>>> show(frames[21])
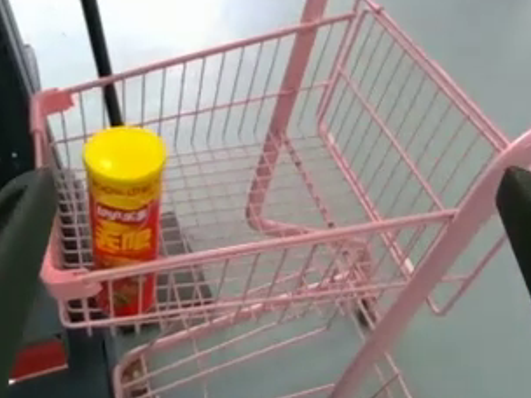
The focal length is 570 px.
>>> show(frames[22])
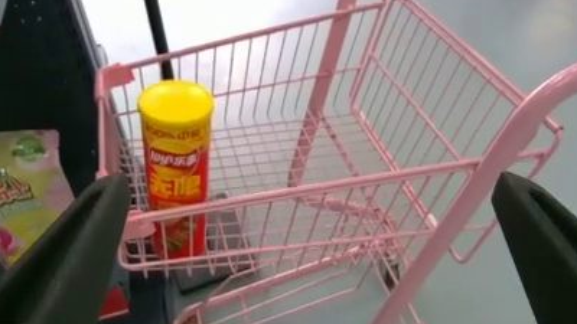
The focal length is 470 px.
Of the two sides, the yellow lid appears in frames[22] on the left.
